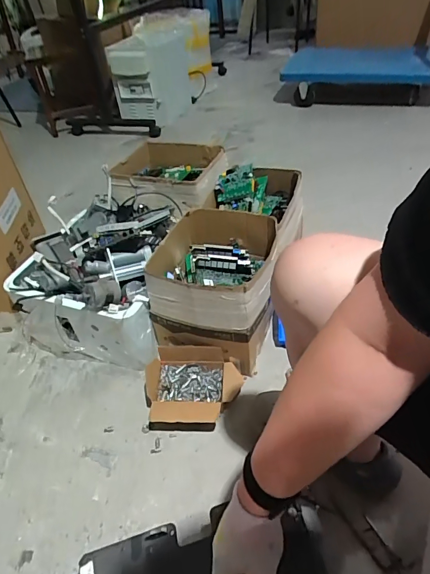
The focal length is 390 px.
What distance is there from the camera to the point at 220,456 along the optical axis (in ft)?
2.678

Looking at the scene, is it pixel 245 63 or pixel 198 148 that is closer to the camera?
pixel 198 148

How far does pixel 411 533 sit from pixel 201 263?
66.3 cm

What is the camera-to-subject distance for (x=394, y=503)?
2.308 ft

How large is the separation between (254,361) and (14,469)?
1.914 feet

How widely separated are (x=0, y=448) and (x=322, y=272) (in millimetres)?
843

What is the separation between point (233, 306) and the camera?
80.2cm

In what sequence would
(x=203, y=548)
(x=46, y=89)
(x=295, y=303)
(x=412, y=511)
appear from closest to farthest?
(x=295, y=303), (x=203, y=548), (x=412, y=511), (x=46, y=89)

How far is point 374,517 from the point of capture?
0.704 metres

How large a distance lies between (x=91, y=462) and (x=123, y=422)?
105mm

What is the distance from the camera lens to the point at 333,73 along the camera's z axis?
201.0 cm

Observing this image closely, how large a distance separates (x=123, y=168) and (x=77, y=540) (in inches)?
35.92

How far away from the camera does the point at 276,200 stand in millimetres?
1157

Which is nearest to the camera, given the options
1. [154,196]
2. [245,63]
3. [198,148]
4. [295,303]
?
[295,303]

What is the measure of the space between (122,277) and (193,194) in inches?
12.01

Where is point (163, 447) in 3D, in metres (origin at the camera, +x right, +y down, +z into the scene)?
(-0.113, 0.350, 0.851)

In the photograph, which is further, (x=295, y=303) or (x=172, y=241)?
(x=172, y=241)

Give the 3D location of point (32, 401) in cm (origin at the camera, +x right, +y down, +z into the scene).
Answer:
(-45.0, 28.3, 96.0)

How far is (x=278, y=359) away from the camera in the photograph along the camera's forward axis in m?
0.978

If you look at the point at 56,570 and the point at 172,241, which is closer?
the point at 56,570

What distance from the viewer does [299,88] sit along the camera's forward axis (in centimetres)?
198.0

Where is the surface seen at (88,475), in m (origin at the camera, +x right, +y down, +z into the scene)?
(-0.267, 0.397, 0.820)

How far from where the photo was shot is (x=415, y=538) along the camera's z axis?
2.210ft
